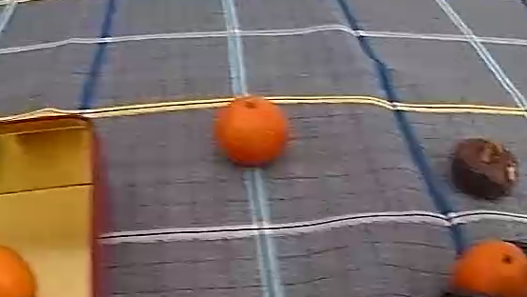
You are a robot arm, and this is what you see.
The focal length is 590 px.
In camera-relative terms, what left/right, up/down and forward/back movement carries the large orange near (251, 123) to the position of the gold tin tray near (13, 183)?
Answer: Left 13.0 cm, down 3.3 cm, back 1.2 cm.
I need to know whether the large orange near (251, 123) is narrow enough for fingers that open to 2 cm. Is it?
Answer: No.
